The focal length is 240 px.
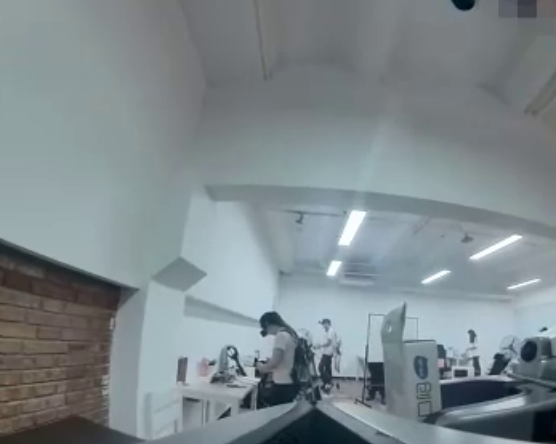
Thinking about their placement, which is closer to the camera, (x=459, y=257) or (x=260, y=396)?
(x=260, y=396)

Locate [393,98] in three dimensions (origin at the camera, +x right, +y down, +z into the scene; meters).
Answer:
(0.889, -1.037, 1.788)

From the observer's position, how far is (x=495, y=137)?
5.285 feet

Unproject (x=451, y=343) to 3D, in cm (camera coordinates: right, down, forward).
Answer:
(357.0, 237.1, 373.5)

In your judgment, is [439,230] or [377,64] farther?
[439,230]

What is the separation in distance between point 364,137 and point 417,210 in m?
0.639

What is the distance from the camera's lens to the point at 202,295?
1.965 metres

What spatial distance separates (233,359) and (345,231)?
2434 millimetres

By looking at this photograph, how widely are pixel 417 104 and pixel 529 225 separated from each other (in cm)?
133.6

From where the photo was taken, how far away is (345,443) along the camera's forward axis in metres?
0.062

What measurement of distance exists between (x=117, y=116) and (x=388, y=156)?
1579 mm

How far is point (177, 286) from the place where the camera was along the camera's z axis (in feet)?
4.870

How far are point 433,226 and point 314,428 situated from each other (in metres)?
4.048

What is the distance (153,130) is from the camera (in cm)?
133.8

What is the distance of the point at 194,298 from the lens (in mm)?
1873

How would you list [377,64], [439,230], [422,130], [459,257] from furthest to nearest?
[459,257] → [439,230] → [377,64] → [422,130]

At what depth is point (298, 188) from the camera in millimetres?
1541

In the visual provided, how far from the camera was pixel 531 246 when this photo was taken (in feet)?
9.999

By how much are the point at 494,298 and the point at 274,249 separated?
16.715 feet

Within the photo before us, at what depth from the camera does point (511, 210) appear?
1.344 metres

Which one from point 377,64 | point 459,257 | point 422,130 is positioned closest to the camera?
point 422,130

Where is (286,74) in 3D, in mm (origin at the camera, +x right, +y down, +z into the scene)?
(44, -1247, 1967)

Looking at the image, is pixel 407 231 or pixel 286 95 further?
pixel 407 231
